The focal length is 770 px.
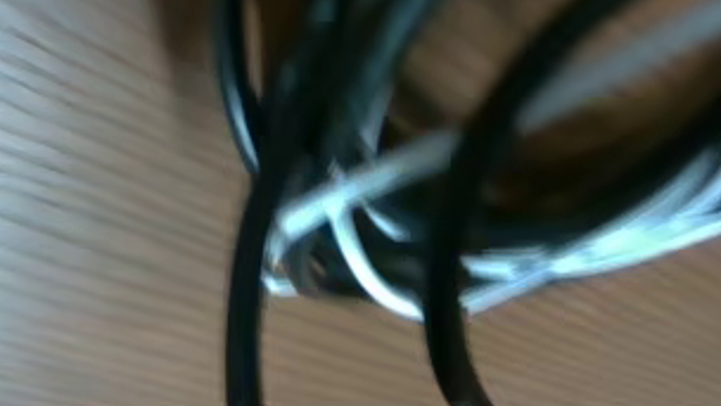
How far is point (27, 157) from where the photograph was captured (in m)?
0.11

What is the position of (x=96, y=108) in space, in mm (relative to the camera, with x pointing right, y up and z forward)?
(-39, 14, 109)

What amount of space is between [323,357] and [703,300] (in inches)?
4.07

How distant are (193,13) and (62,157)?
0.099 ft

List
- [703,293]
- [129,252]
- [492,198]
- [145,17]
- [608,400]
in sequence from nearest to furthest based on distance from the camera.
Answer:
[145,17], [129,252], [492,198], [703,293], [608,400]

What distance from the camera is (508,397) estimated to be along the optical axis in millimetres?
211

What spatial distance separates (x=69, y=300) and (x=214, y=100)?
47 mm

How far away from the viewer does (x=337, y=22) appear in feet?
0.36

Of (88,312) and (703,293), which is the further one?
(703,293)

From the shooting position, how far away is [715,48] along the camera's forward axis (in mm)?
148

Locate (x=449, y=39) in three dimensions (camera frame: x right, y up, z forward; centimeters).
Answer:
(1.3, 2.6, 12.5)

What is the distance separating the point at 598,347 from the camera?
0.21m

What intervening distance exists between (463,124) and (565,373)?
0.342ft

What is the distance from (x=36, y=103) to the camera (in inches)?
4.10

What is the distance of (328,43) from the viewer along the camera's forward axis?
11.1 centimetres

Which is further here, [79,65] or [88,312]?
[88,312]

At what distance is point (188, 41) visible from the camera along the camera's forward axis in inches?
4.24

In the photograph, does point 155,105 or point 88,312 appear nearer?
point 155,105

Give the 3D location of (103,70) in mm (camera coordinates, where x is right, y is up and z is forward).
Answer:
(-36, 19, 105)

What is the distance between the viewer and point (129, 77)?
108mm

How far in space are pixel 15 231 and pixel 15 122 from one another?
2.1 cm

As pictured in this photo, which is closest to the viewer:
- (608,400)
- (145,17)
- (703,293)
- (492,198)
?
(145,17)

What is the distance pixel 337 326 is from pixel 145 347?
4.1 centimetres
